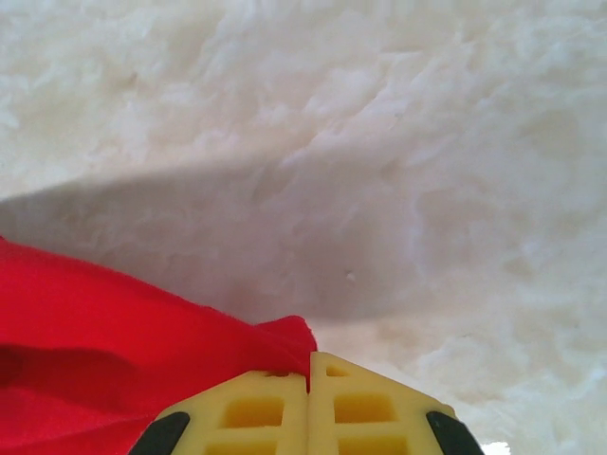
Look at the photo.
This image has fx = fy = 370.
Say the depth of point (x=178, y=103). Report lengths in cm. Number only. 22.1
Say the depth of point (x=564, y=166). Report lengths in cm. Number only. 18.2
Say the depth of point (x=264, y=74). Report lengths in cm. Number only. 21.6
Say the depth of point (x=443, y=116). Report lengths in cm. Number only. 19.6
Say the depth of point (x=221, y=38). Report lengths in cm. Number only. 22.4
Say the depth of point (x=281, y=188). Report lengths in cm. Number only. 20.3
